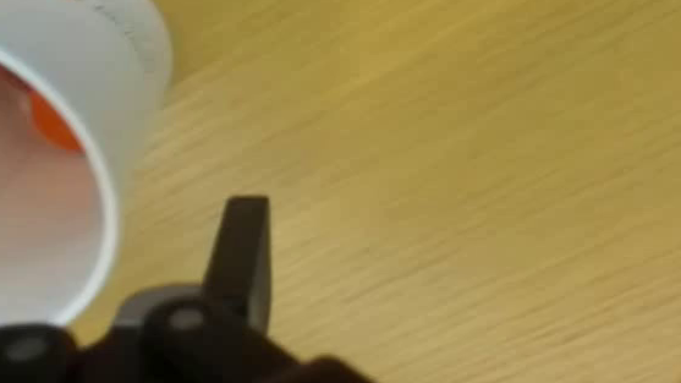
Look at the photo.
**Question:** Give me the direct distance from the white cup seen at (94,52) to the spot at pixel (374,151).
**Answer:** 121 millimetres.

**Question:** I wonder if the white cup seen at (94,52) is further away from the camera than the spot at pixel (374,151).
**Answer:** No.

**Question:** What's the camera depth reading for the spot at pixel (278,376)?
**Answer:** 99 millimetres.

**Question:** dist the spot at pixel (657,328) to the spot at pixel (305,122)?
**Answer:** 152 millimetres.

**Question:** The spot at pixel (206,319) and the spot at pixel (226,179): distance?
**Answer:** 213 millimetres.

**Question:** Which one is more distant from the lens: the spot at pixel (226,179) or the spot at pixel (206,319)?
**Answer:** The spot at pixel (226,179).

